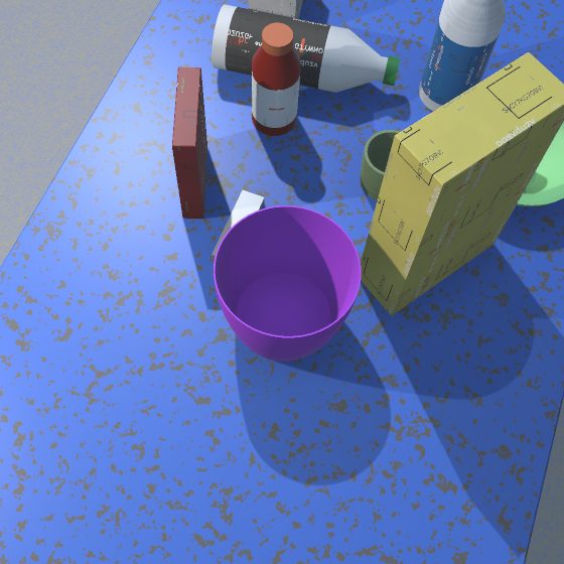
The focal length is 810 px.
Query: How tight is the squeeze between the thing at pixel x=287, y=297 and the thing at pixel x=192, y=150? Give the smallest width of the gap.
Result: 7 cm
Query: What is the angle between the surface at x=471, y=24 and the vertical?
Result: 27°
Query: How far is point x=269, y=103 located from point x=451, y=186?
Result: 30 cm
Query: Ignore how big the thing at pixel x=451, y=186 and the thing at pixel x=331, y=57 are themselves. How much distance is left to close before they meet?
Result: 15 cm
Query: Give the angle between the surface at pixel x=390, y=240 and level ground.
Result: 90°
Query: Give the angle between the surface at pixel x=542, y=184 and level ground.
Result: 35°
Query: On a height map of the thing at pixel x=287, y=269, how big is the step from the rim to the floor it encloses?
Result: 10 cm
